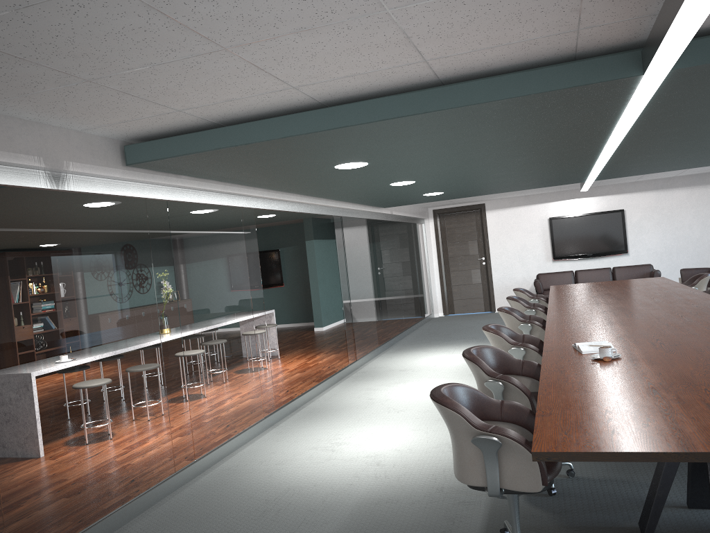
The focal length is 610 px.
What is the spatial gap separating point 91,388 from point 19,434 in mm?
494

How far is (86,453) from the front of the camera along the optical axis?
129 inches

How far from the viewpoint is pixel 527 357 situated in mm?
4245

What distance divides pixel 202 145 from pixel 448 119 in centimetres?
137

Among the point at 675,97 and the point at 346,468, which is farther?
the point at 346,468

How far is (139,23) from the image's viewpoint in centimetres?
200

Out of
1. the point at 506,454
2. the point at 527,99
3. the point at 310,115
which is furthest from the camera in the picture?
the point at 310,115

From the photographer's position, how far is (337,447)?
14.7ft

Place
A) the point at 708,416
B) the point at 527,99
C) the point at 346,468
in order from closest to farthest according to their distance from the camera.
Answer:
the point at 708,416, the point at 527,99, the point at 346,468

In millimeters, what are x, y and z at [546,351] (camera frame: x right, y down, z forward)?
(1105, 490, 3546)

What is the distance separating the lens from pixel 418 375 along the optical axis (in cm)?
673

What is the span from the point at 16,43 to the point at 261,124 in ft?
4.62

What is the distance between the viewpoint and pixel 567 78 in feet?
9.29

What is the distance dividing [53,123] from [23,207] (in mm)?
452

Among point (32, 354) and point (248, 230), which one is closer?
point (32, 354)

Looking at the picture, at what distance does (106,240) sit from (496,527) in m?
2.62

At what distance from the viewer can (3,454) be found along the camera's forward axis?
280 centimetres

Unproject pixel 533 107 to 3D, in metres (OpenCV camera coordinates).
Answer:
(0.92, -0.82, 3.18)

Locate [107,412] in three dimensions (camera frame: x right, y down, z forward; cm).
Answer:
(-139, 82, 345)

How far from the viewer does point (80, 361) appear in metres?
3.29

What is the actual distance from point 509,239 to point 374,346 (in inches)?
188

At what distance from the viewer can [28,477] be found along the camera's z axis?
2.91 metres
